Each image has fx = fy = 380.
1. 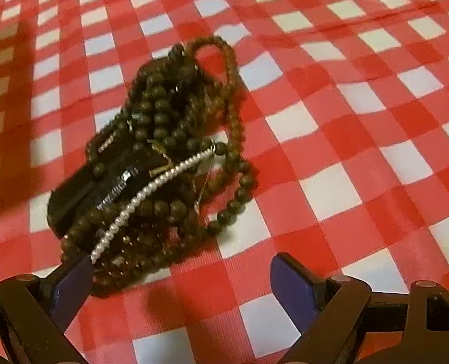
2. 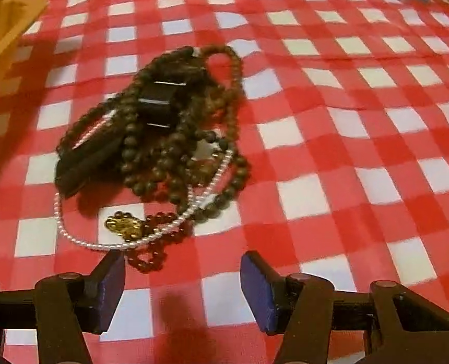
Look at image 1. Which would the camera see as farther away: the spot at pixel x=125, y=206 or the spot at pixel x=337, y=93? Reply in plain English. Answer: Looking at the spot at pixel x=125, y=206 and the spot at pixel x=337, y=93, the one further back is the spot at pixel x=337, y=93.
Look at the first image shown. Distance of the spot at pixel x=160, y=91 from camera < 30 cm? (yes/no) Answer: Yes
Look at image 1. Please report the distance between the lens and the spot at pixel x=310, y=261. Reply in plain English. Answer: The camera is separated from the spot at pixel x=310, y=261 by 19.2 cm.
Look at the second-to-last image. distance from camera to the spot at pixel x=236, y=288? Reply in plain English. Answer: The spot at pixel x=236, y=288 has a depth from the camera of 18.8 cm.
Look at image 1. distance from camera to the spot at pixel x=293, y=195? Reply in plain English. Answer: The range from the camera to the spot at pixel x=293, y=195 is 21.4 cm.
